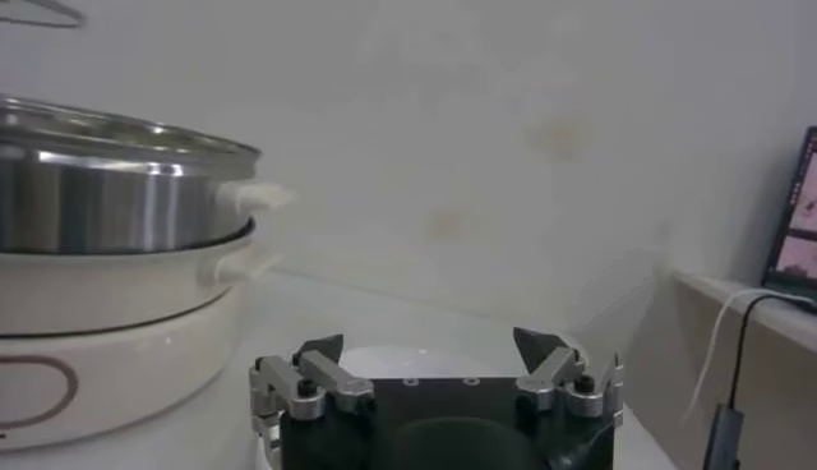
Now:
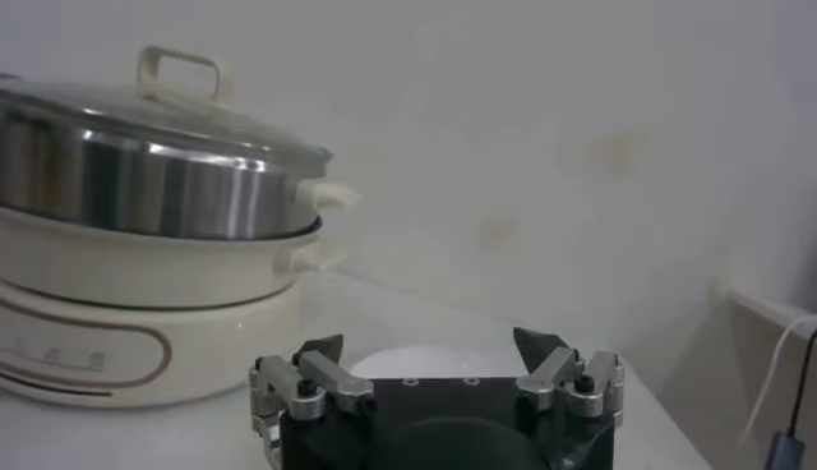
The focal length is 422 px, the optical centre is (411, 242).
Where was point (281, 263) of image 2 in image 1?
[205, 274]
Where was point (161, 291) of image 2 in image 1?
[61, 315]
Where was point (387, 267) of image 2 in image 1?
[338, 266]
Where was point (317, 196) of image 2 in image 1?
[239, 200]
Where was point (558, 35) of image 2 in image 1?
[498, 22]
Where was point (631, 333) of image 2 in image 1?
[584, 318]
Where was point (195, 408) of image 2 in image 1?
[117, 437]
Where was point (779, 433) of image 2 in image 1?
[720, 405]
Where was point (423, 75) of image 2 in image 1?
[363, 67]
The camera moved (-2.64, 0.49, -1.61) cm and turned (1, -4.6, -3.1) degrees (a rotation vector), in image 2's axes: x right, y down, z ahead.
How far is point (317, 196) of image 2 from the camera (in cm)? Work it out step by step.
Same point in image 1: (239, 200)
Lens distortion: small
Without the rotation = (239, 200) rotated by (-1, 4.6, 3.1) degrees = (280, 200)
Shift in x = 280 - 317 = -37 px
Pixels from centre = 280 - 411 = -131 px
Depth = (focal length * move right - pixels from centre * move ahead) / shift = (422 * (-2.64) - (-131) * (-1.61)) / (-37) = (-1114.08 - 210.91) / (-37) = -1324.99 / (-37) = 35.8 cm
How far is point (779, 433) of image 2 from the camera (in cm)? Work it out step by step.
Same point in image 1: (720, 405)
Lens distortion: small
Without the rotation = (720, 405) rotated by (-1, 4.6, 3.1) degrees = (768, 443)
Shift in x = 768 - 779 = -11 px
Pixels from centre = 768 - 411 = 357 px
Depth = (focal length * move right - pixels from centre * move ahead) / shift = (422 * (-2.64) - 357 * (-1.61)) / (-11) = (-1114.08 - (-574.77)) / (-11) = -539.31 / (-11) = 49.0 cm
